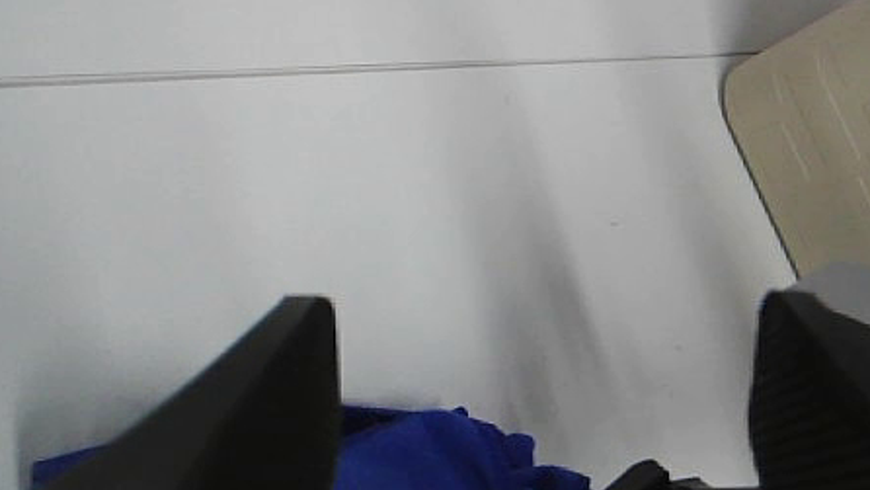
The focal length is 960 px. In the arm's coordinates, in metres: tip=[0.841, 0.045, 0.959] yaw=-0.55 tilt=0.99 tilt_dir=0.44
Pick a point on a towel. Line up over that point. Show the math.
Towel: at (420, 487)
Where the gripper would land: (7, 456)
Error right in the picture ≈ 0.114 m
Error up in the picture ≈ -0.005 m
Picture right, in the arm's axes = (cos(yaw), sin(yaw)) = (cos(-0.55), sin(-0.55)) = (0.853, -0.523)
Picture up, in the arm's axes = (-sin(yaw), cos(yaw)) = (0.523, 0.853)
Move = error right * picture right + error up * picture up = 0.114 * (0.853, -0.523) + (-0.005) * (0.523, 0.853) = (0.095, -0.064) m
Target = tip + move = (0.841, 0.045) + (0.095, -0.064) = (0.936, -0.019) m
Length of the move = sqrt(0.095^2 + (-0.064)^2) = 0.115 m
Already lined up (within 0.02 m)? 0.115 >= 0.02, so no
